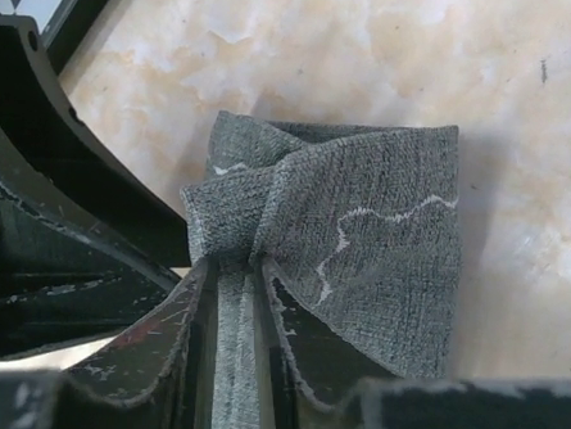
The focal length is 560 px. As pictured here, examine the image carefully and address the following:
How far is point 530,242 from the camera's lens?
0.168 meters

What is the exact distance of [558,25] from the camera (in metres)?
0.166

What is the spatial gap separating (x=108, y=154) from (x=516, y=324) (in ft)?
0.513

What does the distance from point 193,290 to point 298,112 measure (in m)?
0.120

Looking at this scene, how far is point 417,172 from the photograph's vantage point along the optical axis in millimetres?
168

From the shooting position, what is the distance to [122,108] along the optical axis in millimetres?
285

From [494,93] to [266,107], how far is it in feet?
0.298

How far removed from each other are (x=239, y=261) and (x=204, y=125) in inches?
4.34

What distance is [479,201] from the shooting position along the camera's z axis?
177mm

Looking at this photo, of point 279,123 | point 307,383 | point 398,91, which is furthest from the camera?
point 279,123

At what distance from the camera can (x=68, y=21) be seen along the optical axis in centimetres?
28.9

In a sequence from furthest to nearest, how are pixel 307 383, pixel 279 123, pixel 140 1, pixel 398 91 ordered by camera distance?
pixel 140 1 → pixel 279 123 → pixel 398 91 → pixel 307 383

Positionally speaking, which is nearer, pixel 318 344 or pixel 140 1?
pixel 318 344

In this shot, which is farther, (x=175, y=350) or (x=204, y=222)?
(x=204, y=222)

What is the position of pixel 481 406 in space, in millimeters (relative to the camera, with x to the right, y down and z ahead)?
(12, 11, 34)

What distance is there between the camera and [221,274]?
0.512 feet

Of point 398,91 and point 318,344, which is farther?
point 398,91

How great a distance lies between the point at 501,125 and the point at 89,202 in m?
0.152

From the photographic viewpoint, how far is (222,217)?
0.493 feet

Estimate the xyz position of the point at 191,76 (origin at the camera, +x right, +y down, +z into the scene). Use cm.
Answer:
(-4.4, -6.5, 25.5)

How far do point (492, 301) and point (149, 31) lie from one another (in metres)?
0.205

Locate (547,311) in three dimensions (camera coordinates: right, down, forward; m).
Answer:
(0.075, 0.028, 0.164)

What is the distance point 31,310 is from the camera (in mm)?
184
